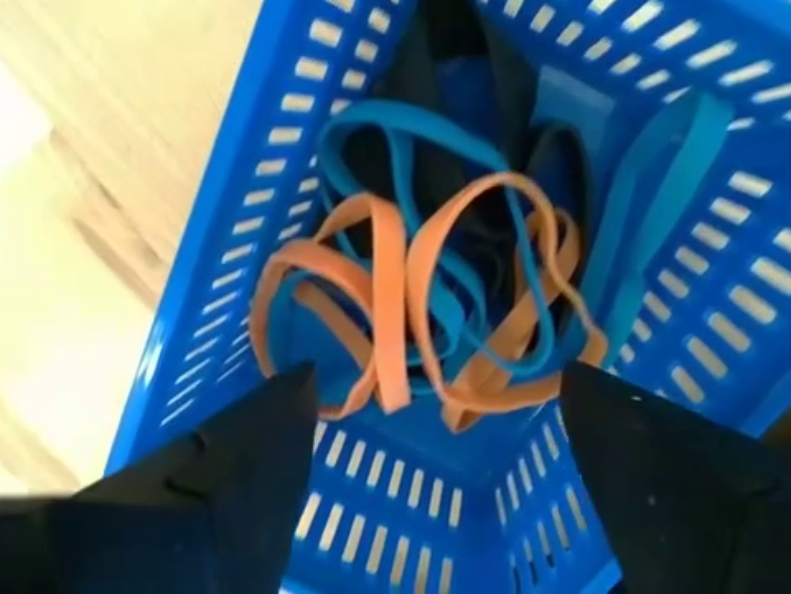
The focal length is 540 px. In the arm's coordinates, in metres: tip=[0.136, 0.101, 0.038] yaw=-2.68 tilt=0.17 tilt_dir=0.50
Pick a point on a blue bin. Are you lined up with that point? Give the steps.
Blue bin: pixel (447, 512)
Spot straight below the gripper: (450, 357)
Gap right in the image: about 0.000 m
Gap up in the image: about -0.068 m
Image right, in the arm's axes = (cos(yaw), sin(yaw)) = (cos(-2.68), sin(-2.68)) = (-0.895, -0.445)
Image up, in the arm's axes = (-sin(yaw), cos(yaw)) = (0.445, -0.895)
Move = gap right * image right + gap up * image up = 0.000 * (-0.895, -0.445) + (-0.068) * (0.445, -0.895) = (-0.030, 0.061) m
New position = tip + move = (0.136, 0.101) + (-0.030, 0.061) = (0.106, 0.162) m
Length of the move = sqrt((-0.030)^2 + 0.061^2) = 0.068 m
Lined up (within 0.02 m)? 0.068 >= 0.02, so no
